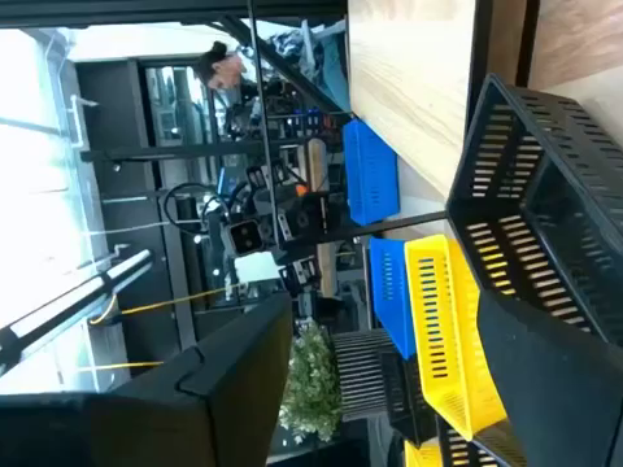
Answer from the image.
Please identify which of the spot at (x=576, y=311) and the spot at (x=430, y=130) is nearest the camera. The spot at (x=576, y=311).
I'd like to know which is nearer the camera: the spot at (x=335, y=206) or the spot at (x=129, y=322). The spot at (x=335, y=206).
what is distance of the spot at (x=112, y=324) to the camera 429.9 centimetres.
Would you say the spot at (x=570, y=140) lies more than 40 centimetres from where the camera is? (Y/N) N.
